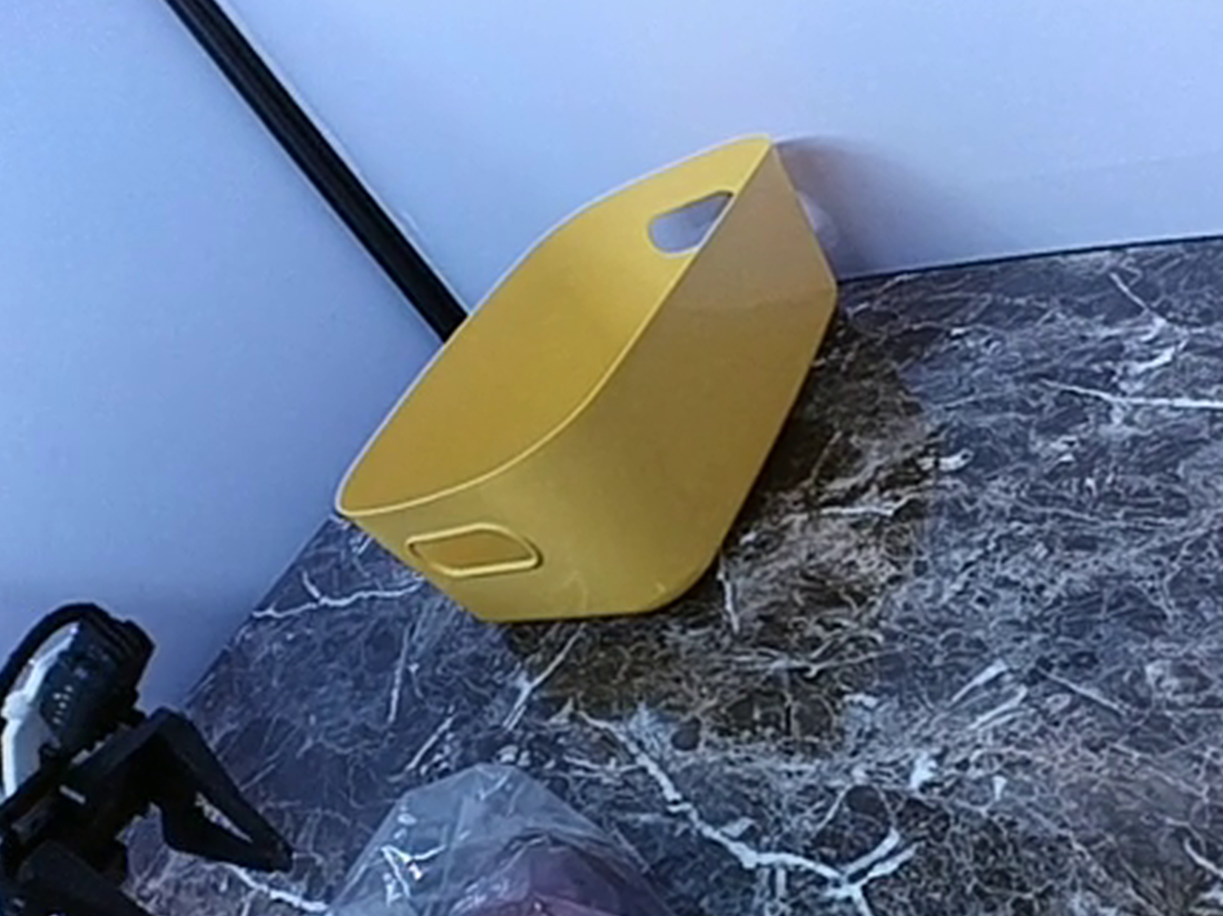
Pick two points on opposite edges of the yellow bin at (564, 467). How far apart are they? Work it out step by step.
True span ~ 30.3 cm
Edges: (461, 605), (789, 179)
Span in pixels = sqrt((789 - 461)**2 + (605 - 179)**2) = 538 px
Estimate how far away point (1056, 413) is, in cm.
42.6
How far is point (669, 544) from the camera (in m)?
0.45
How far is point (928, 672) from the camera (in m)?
0.36
